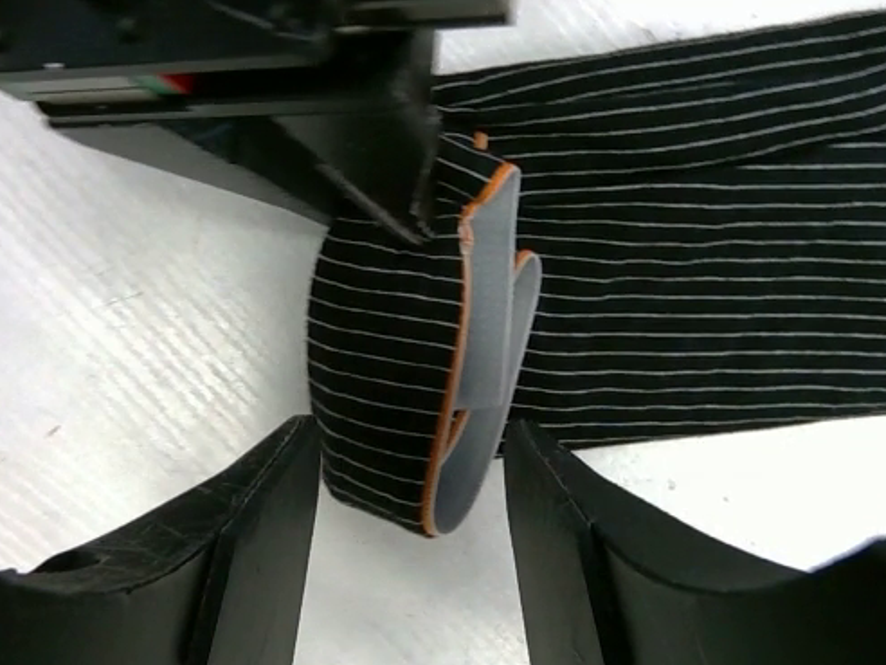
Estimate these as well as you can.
Prompt: Where does the black pinstriped fabric underwear at [717, 235] sit, left or right, with respect to the gripper?
[A] right
[B] left
Response: [A] right

Prompt: If the hand keeps moving straight where it points, how far until the fingertips are level with the black pinstriped fabric underwear at [717, 235]?
[A] 2.4 inches
[B] 1.5 inches
Response: [A] 2.4 inches

